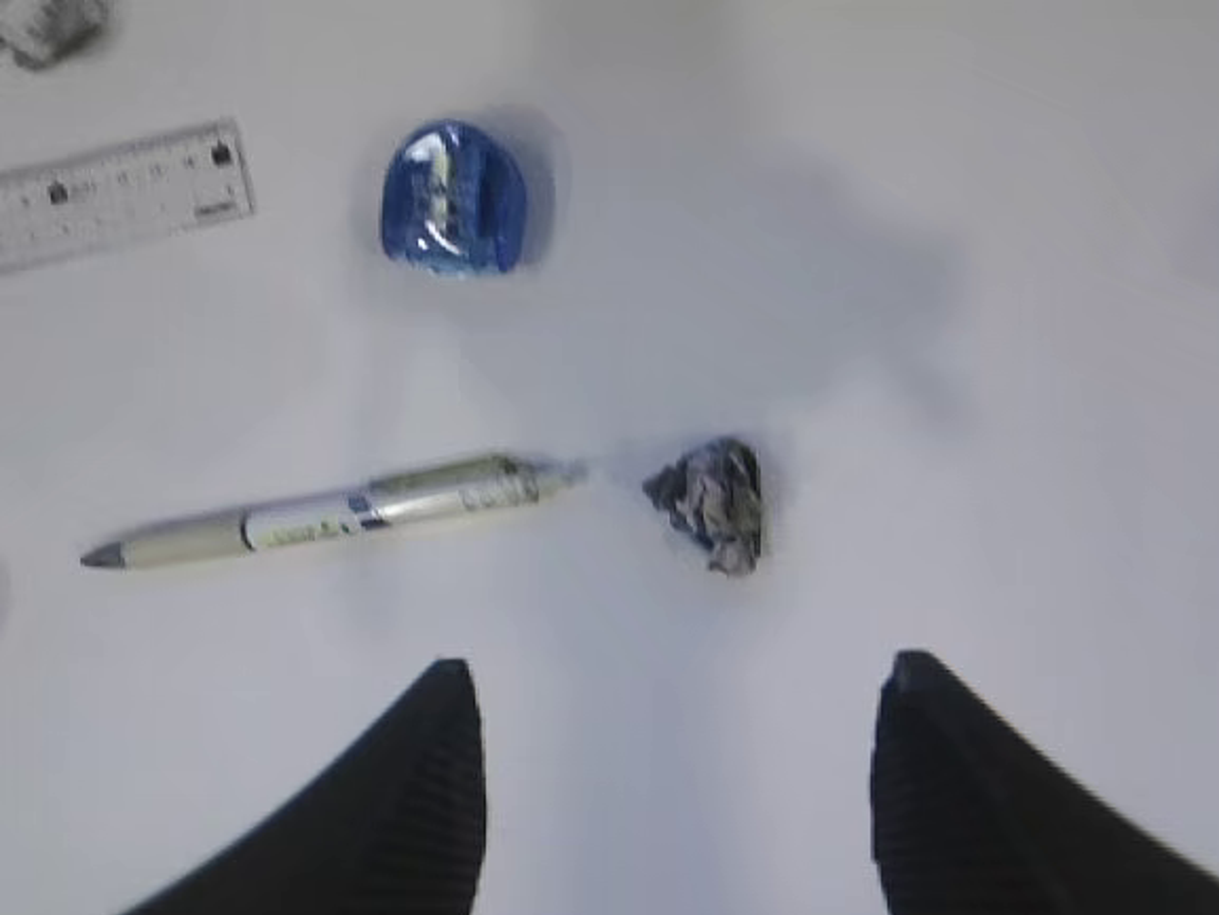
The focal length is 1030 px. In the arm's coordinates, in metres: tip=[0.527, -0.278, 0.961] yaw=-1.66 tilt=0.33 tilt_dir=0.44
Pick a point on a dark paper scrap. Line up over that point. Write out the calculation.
Dark paper scrap: pixel (710, 499)
Going straight down, the gripper lands at: (760, 482)
Gap right in the image ≈ -0.012 m
Gap up in the image ≈ -0.003 m
Image right, in the arm's axes = (cos(yaw), sin(yaw)) = (cos(-1.66), sin(-1.66)) = (-0.089, -0.996)
Image up, in the arm's axes = (-sin(yaw), cos(yaw)) = (0.996, -0.089)
Move = gap right × image right + gap up × image up = -0.012 × (-0.089, -0.996) + (-0.003) × (0.996, -0.089) = (-0.002, 0.012) m
Goal = tip + move = (0.527, -0.278) + (-0.002, 0.012) = (0.525, -0.266) m
Distance to move = √((-0.002)² + 0.012²) = 0.012 m
Already lined up (within 0.02 m)? 0.012 < 0.02, so yes
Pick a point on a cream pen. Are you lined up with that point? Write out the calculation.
Cream pen: pixel (336, 514)
Going straight down, the gripper lands at: (760, 482)
Gap right in the image ≈ -0.118 m
Gap up in the image ≈ -0.012 m
Image right, in the arm's axes = (cos(yaw), sin(yaw)) = (cos(-1.66), sin(-1.66)) = (-0.089, -0.996)
Image up, in the arm's axes = (-sin(yaw), cos(yaw)) = (0.996, -0.089)
Move = gap right × image right + gap up × image up = -0.118 × (-0.089, -0.996) + (-0.012) × (0.996, -0.089) = (-0.001, 0.119) m
Goal = tip + move = (0.527, -0.278) + (-0.001, 0.119) = (0.526, -0.159) m
Distance to move = √((-0.001)² + 0.119²) = 0.119 m
Lined up (within 0.02 m)? 0.119 ≥ 0.02, so no
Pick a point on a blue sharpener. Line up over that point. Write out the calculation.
Blue sharpener: pixel (451, 199)
Going straight down, the gripper lands at: (760, 482)
Gap right in the image ≈ -0.082 m
Gap up in the image ≈ 0.074 m
Image right, in the arm's axes = (cos(yaw), sin(yaw)) = (cos(-1.66), sin(-1.66)) = (-0.089, -0.996)
Image up, in the arm's axes = (-sin(yaw), cos(yaw)) = (0.996, -0.089)
Move = gap right × image right + gap up × image up = -0.082 × (-0.089, -0.996) + 0.074 × (0.996, -0.089) = (0.081, 0.075) m
Goal = tip + move = (0.527, -0.278) + (0.081, 0.075) = (0.608, -0.203) m
Distance to move = √(0.081² + 0.075²) = 0.110 m
Already lined up (within 0.02 m)? 0.110 ≥ 0.02, so no
